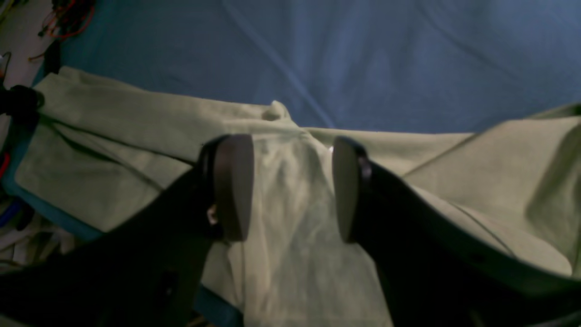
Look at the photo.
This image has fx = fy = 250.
What distance is the spot at (64, 135) from the camera at?
Answer: roughly 346 millimetres
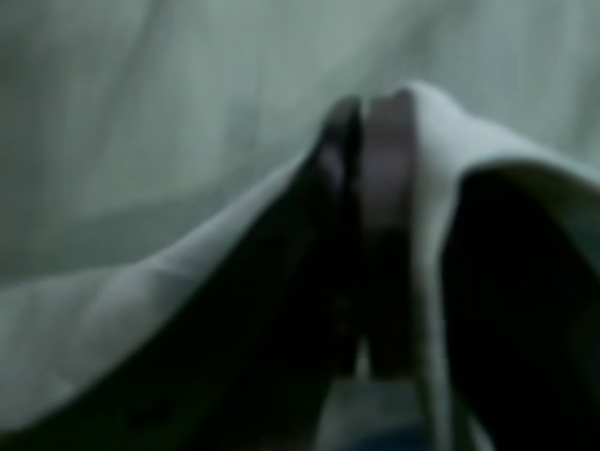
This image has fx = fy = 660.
What distance is the spot at (20, 43) from the camera at?
Answer: roughly 297 millimetres
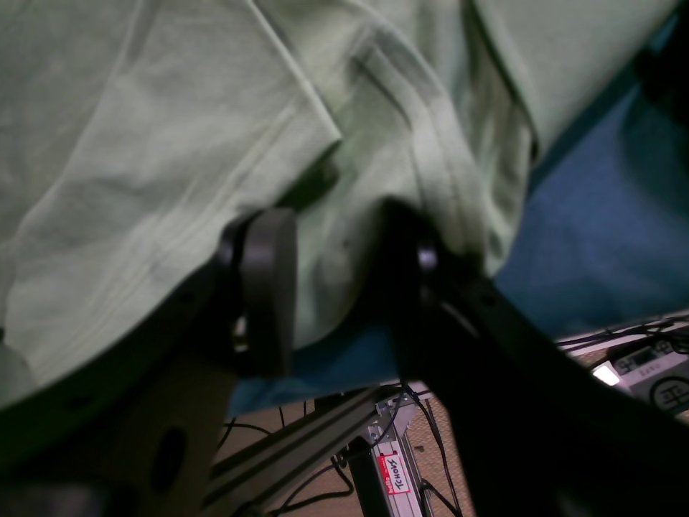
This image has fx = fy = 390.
What distance is the spot at (348, 42) from the camera at?
Answer: roughly 117 millimetres
